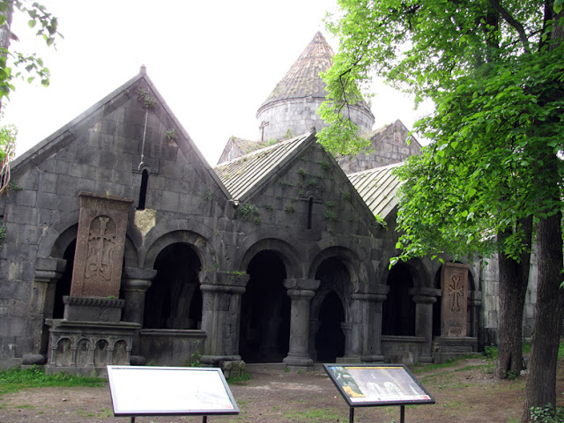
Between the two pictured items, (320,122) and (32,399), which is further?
(320,122)

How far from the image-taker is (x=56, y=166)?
12102mm

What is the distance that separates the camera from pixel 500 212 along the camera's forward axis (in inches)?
318

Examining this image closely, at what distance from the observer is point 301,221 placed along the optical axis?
48.4ft

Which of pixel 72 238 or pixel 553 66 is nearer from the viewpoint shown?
pixel 553 66

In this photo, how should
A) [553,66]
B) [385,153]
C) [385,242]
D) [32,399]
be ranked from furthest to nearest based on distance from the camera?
[385,153], [385,242], [32,399], [553,66]

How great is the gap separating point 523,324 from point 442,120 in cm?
1303

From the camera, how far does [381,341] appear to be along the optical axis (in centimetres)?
1573

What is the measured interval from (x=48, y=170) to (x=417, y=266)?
10.2 meters

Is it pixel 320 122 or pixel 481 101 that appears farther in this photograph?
pixel 320 122

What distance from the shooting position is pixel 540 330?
8508mm

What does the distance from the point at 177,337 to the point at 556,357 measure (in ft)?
25.7

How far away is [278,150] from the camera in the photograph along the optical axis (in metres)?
16.1

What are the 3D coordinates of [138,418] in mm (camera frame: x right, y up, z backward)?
(-1996, -2880, -8062)

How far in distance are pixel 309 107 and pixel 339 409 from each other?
57.0ft

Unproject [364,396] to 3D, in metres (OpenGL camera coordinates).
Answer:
(0.92, -2.06, -6.47)

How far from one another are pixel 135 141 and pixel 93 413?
6.45 meters

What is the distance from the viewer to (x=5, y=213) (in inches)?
456

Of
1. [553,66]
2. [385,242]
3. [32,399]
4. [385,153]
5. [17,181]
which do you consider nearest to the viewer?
[553,66]

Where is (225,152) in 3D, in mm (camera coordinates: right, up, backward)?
(-2601, 2681, -26469)

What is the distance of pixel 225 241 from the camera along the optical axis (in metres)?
13.7

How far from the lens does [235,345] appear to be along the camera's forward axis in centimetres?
1356

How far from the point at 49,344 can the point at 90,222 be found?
2470 millimetres
